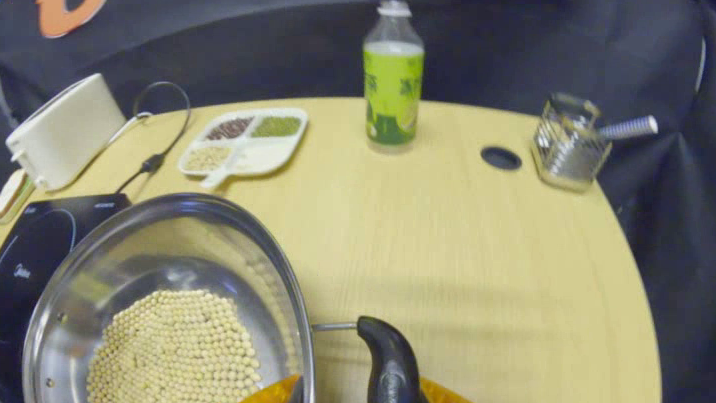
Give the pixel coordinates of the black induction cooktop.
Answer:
[19, 272]

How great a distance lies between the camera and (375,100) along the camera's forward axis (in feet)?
1.124

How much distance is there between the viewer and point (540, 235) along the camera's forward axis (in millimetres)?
290

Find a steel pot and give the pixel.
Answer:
[128, 262]

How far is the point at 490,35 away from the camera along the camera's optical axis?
49.1 cm

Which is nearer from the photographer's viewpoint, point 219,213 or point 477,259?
point 219,213

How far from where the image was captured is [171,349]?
18.3 centimetres

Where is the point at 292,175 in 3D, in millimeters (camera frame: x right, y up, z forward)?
(-77, 36, 372)

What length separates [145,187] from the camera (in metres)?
0.383

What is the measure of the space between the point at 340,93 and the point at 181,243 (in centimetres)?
50.8

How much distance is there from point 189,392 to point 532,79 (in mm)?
741

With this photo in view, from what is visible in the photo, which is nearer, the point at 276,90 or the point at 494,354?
the point at 494,354

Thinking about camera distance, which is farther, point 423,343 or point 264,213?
point 264,213

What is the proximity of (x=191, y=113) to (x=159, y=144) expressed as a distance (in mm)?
115

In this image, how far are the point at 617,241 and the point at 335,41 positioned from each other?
57.8 centimetres

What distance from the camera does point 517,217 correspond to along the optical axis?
1.016ft

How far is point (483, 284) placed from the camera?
251 millimetres

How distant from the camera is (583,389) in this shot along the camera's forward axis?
0.543 feet

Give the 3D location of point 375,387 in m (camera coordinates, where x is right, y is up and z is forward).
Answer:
(0.007, -0.083, 0.106)
